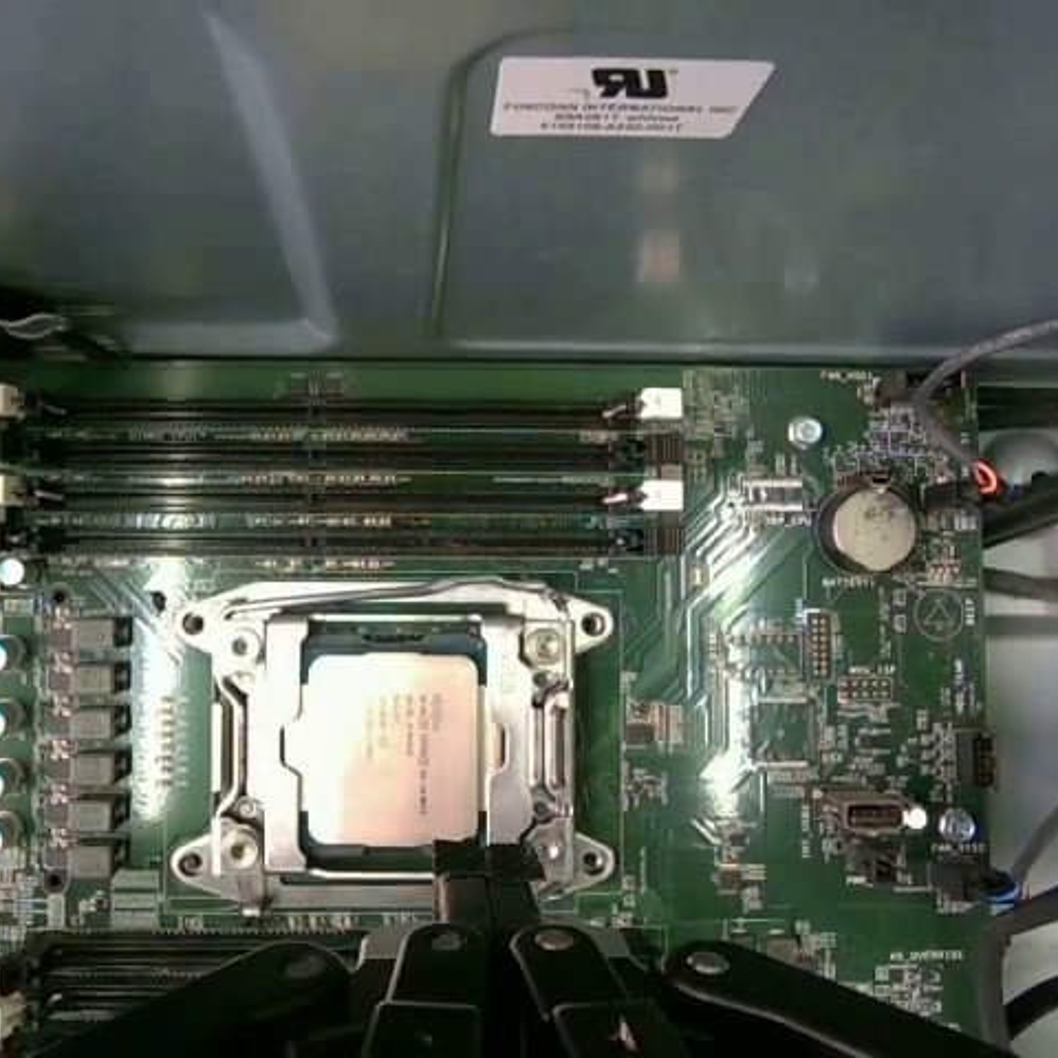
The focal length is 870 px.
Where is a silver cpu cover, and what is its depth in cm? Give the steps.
Location: (384, 743)
Opposite edges: (214, 749), (573, 741)
Apparent span = √((573 - 214)² + (749 - 741)²) = 359 px
Actual span ≈ 8.2 cm
Distance = focal length × actual span / apparent span = 870 × 8.2 / 359 = 19.9 cm
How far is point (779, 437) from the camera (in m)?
0.211
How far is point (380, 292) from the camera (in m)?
0.168
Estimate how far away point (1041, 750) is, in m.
0.223
